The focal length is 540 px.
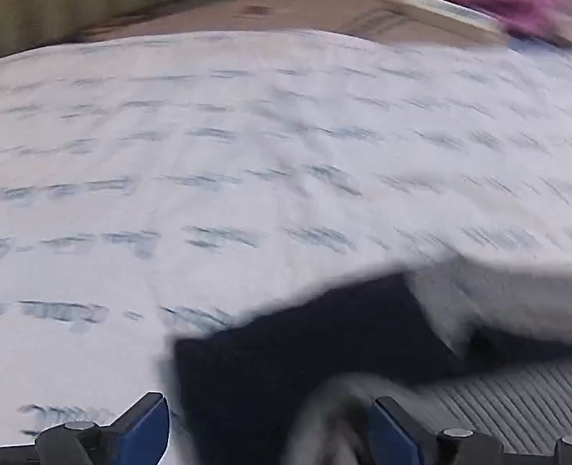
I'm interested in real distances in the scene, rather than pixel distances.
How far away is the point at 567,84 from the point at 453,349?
1.490 ft

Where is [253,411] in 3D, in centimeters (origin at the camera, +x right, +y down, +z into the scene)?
(-1.4, 8.0, 23.2)

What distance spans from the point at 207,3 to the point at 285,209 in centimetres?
74.6

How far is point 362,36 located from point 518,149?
0.433 meters

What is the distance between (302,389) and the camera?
0.243 metres

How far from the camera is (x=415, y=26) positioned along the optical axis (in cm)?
83.6

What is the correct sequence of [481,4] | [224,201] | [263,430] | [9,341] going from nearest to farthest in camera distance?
[263,430]
[9,341]
[224,201]
[481,4]

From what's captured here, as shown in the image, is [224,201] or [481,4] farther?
[481,4]

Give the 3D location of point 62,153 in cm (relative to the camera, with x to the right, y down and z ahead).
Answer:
(-18.2, -6.8, 41.6)

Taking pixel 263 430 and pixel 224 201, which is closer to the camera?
pixel 263 430

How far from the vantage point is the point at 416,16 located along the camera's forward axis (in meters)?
0.852

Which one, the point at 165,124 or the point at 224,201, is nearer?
the point at 224,201

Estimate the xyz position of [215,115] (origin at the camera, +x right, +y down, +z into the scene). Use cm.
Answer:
(-6.1, -10.2, 46.2)

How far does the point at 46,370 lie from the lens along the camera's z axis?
9.85 inches

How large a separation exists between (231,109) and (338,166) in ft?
0.415

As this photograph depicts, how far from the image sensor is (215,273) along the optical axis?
0.311 meters

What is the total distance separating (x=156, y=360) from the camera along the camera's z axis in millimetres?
261

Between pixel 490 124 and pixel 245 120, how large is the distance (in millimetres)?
221

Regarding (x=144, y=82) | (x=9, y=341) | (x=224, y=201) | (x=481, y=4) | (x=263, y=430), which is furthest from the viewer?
(x=481, y=4)

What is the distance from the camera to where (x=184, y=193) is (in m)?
0.374

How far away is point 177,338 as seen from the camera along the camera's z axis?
272 mm

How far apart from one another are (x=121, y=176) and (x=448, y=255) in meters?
0.239

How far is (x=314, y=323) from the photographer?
0.277 meters
